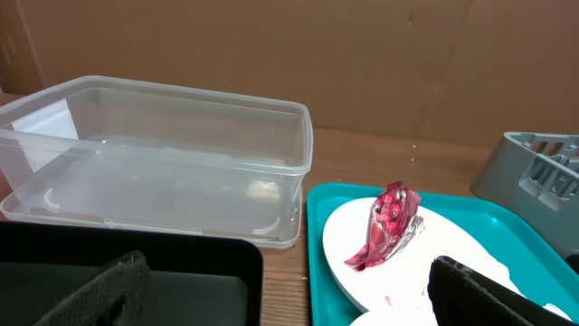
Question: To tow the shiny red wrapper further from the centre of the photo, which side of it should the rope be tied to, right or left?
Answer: right

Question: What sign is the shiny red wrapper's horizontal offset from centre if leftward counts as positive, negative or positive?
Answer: negative

